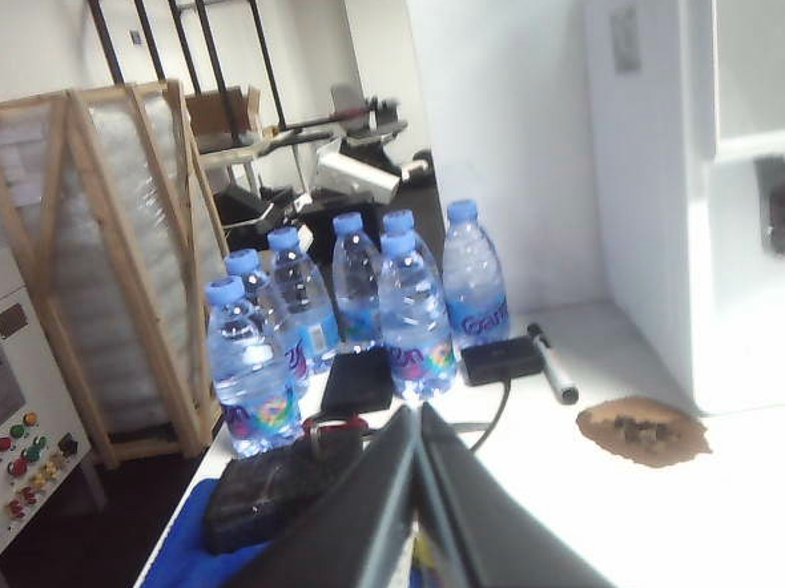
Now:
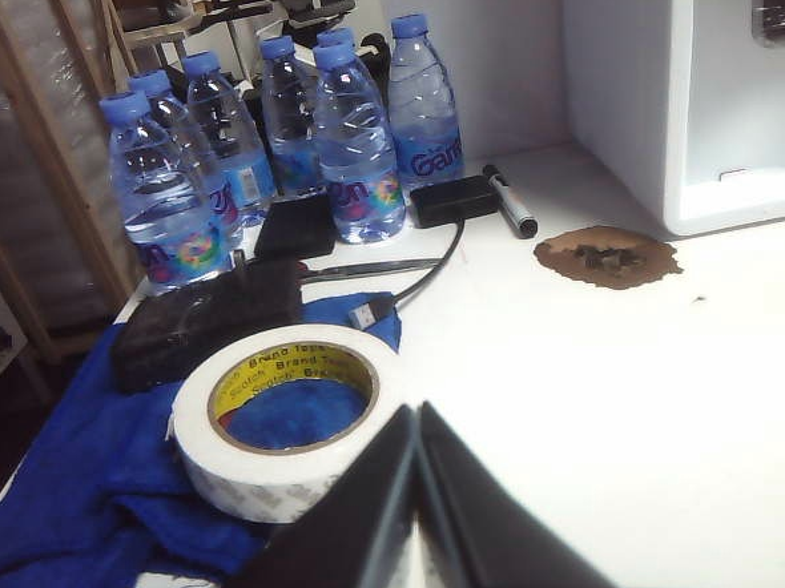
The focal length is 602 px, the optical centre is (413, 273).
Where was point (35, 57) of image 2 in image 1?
[124, 188]
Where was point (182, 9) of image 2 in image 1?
[253, 135]
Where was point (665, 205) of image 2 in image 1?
[694, 386]
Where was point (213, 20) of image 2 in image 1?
[279, 144]
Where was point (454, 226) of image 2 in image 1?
[501, 386]
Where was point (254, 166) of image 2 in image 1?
[323, 324]
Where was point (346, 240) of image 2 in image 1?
[402, 395]
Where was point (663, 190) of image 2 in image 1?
[692, 373]
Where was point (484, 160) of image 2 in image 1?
[529, 315]
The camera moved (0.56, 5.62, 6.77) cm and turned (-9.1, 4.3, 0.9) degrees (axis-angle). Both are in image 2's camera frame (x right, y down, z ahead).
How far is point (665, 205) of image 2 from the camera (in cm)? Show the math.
In image 1: (694, 386)
Lens distortion: small
Corrected for the turn = (694, 386) rotated by (9.1, -4.3, -0.9) degrees = (638, 283)
Parallax in y = 283 - 205 = 78 px
Pixels from centre = 283 - 273 = 10 px
Depth = (focal length * move down - pixels from centre * move ahead) / parallax = (602 * 5.62 - 10 * 6.77) / 78 = (3383.24 - 67.7) / 78 = 3315.54 / 78 = 42.5 cm
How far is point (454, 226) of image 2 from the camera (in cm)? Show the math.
In image 1: (501, 386)
Lens distortion: small
Corrected for the turn = (501, 386) rotated by (9.1, -4.3, -0.9) degrees = (455, 288)
Parallax in y = 288 - 226 = 62 px
Pixels from centre = 288 - 273 = 15 px
Depth = (focal length * move down - pixels from centre * move ahead) / parallax = (602 * 5.62 - 15 * 6.77) / 62 = (3383.24 - 101.55) / 62 = 3281.69 / 62 = 52.9 cm
